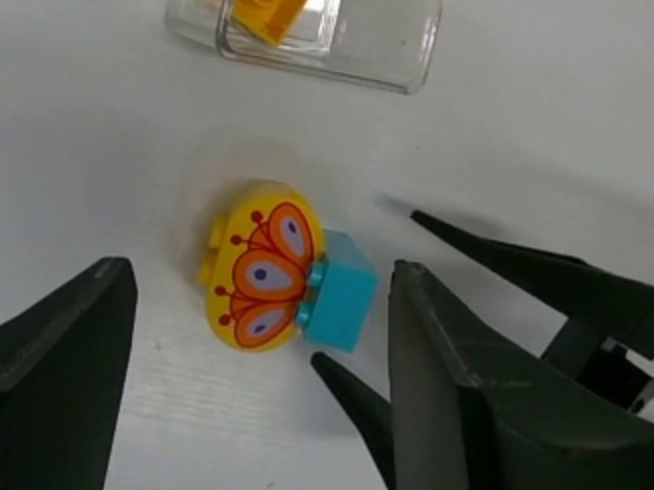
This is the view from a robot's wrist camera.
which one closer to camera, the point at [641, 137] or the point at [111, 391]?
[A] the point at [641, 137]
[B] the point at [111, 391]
[B] the point at [111, 391]
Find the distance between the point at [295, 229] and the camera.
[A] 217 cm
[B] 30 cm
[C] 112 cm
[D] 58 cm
[B] 30 cm
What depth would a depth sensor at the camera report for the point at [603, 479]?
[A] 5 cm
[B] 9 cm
[A] 5 cm
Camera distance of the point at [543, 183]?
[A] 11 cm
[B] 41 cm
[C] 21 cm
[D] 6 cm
[B] 41 cm
